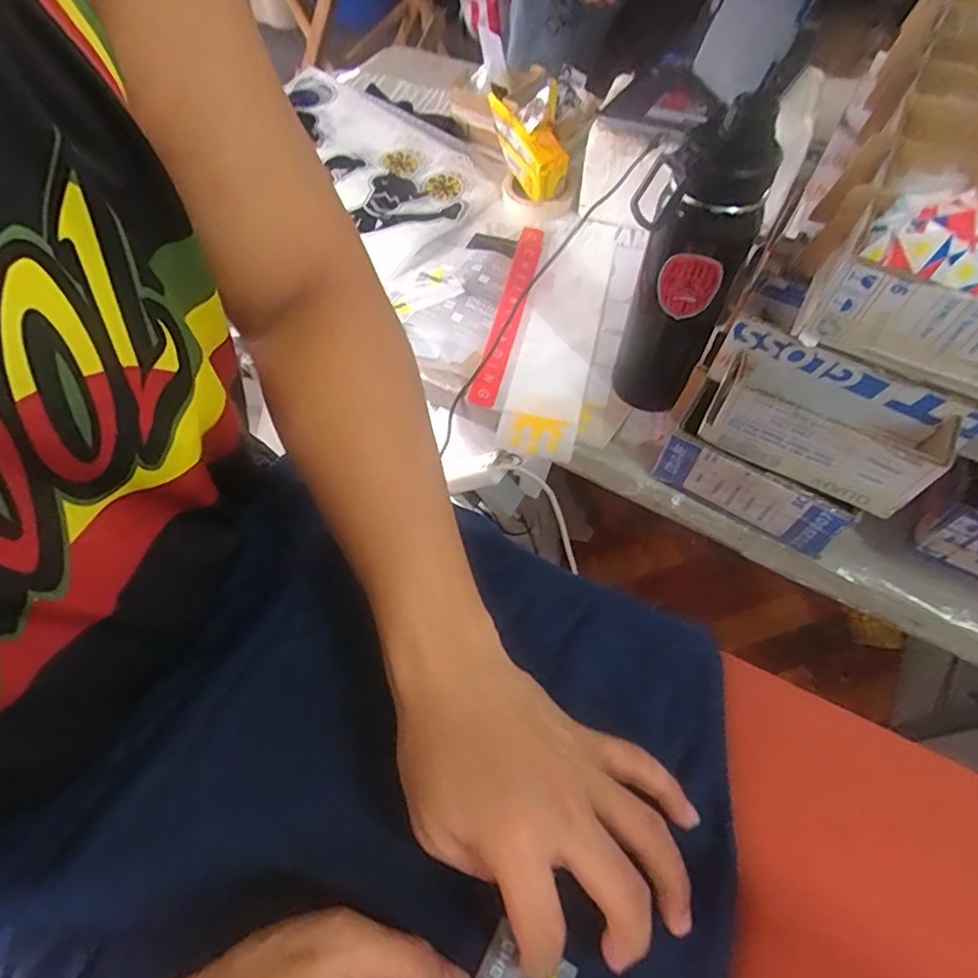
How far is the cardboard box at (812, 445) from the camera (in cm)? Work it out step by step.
Edge pixels: (715, 395), (949, 469)
Physical size ≈ 18.4 cm
Apparent size = √((949 - 715)² + (469 - 395)²) = 245 px
Focal length ≈ 580 px
Distance = focal length × physical size / apparent size = 580 × 18.4 / 245 = 43.6 cm
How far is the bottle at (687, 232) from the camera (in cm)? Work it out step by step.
Edge pixels: (765, 91), (623, 401)
Physical size ≈ 30.8 cm
Apparent size = √((765 - 623)² + (401 - 91)²) = 341 px
Distance = focal length × physical size / apparent size = 580 × 30.8 / 341 = 52.4 cm
